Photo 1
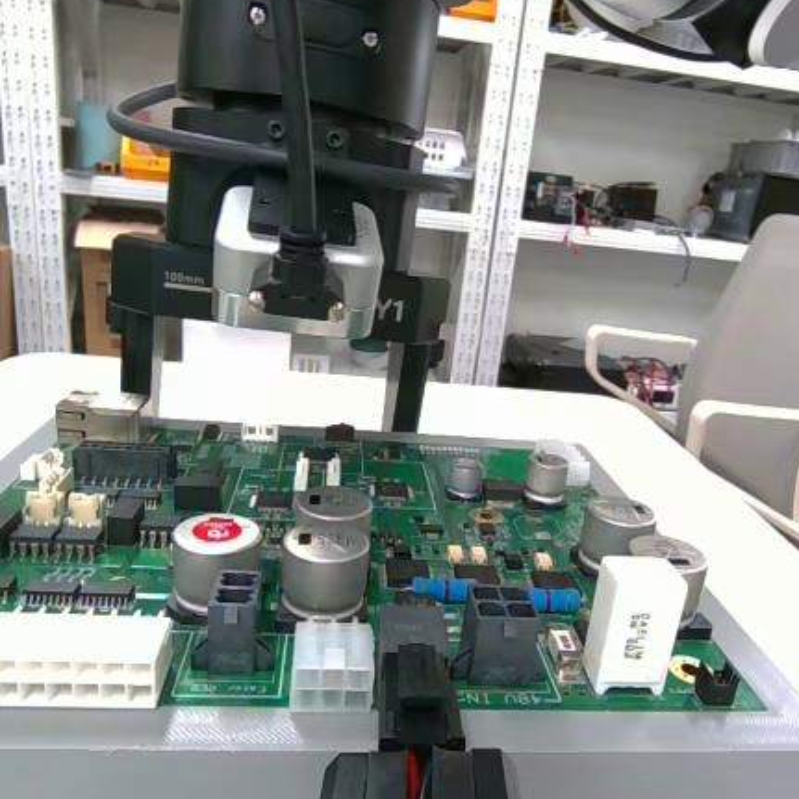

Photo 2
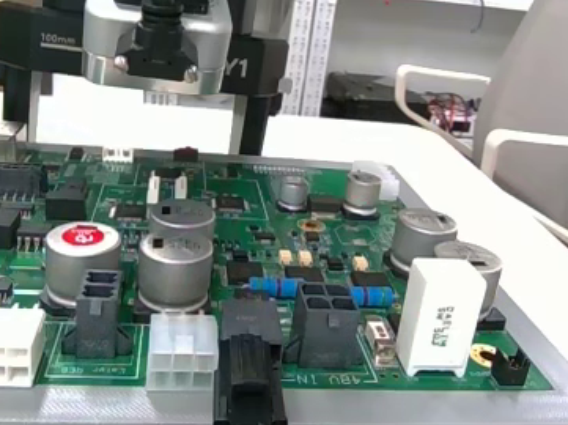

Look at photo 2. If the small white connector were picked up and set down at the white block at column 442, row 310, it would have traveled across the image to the right.
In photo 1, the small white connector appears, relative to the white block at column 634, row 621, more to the left.
